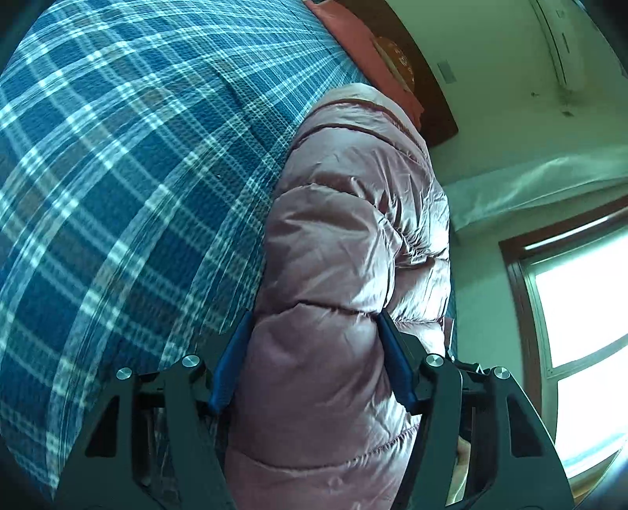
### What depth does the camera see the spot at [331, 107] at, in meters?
0.147

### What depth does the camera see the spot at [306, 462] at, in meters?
0.071

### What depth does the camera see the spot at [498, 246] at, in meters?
0.956

